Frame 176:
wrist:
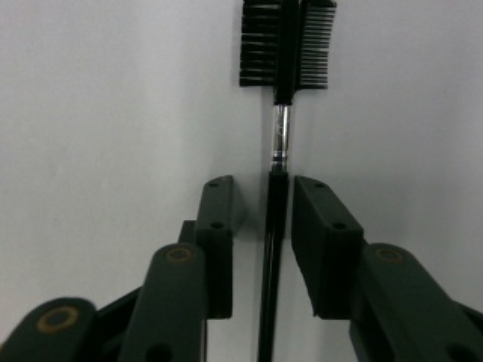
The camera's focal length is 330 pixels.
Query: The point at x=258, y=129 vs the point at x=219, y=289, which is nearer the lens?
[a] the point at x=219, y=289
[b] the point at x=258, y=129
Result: [a]
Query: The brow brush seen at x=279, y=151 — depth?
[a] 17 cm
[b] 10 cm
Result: [b]
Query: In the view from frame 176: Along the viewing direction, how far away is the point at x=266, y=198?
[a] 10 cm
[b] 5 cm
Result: [a]
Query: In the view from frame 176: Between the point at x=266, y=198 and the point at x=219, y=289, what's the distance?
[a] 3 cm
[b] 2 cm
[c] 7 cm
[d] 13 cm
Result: [a]
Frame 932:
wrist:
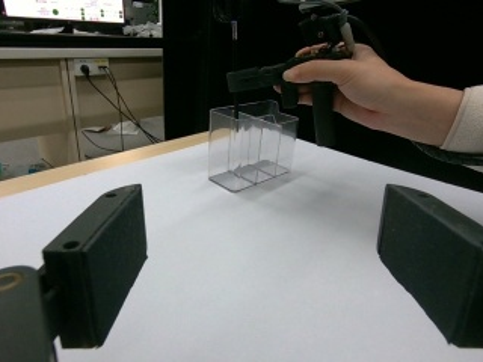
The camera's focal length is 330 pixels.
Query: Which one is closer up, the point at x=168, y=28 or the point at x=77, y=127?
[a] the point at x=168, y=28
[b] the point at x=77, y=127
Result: [a]
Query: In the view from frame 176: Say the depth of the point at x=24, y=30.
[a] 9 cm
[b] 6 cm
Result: [a]
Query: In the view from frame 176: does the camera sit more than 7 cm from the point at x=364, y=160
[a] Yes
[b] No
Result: [a]
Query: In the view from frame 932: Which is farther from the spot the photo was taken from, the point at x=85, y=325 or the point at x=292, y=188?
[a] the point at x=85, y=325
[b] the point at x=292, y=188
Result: [b]
